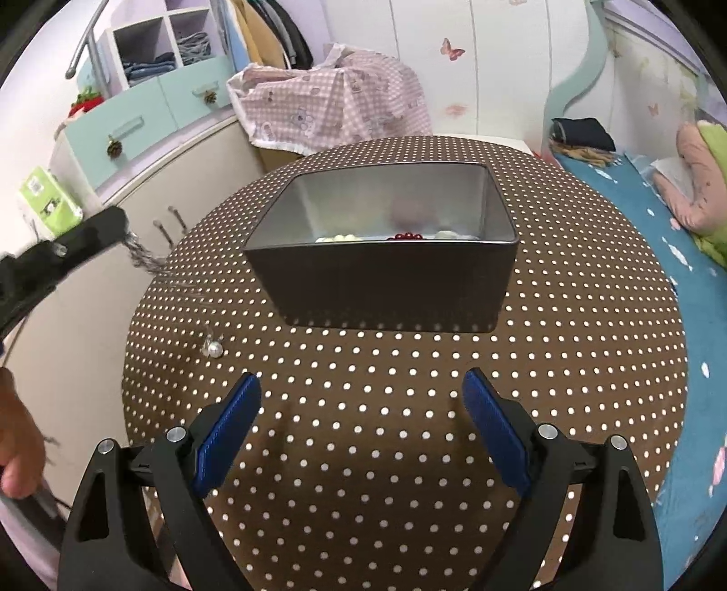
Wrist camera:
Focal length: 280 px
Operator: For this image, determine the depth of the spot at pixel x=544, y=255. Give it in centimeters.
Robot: 19.1 cm
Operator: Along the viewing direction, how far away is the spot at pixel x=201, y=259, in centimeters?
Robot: 27.8 cm
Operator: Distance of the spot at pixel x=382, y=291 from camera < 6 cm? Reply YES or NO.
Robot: NO
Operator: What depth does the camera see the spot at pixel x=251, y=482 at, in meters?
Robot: 0.124 m
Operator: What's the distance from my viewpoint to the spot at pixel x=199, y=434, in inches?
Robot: 2.7 in
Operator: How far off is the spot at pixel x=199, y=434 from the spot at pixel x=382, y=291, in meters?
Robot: 0.109 m
